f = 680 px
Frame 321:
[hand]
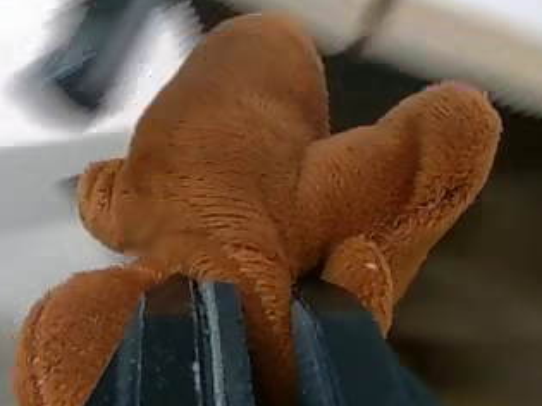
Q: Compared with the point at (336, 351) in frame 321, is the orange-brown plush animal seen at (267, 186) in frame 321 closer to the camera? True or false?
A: False.
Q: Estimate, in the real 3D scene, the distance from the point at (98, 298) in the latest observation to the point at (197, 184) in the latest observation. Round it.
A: 1 inch.
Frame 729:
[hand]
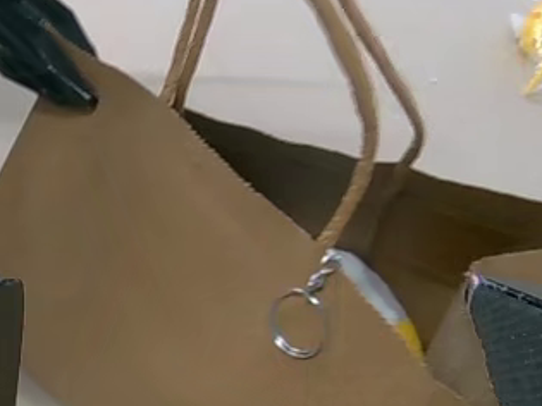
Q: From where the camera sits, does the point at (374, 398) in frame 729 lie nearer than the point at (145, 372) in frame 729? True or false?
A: True.
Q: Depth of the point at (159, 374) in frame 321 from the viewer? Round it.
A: 3 inches.
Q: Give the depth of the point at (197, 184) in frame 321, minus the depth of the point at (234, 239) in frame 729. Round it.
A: -5 inches.
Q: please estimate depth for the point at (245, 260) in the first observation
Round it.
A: 4 inches.
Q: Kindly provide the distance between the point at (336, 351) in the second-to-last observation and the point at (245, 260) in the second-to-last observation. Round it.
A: 1 inch.
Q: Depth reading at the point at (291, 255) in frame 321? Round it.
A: 4 inches.
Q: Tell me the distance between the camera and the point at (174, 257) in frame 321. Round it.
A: 4 inches.
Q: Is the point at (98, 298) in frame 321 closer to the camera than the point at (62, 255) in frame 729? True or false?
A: True.
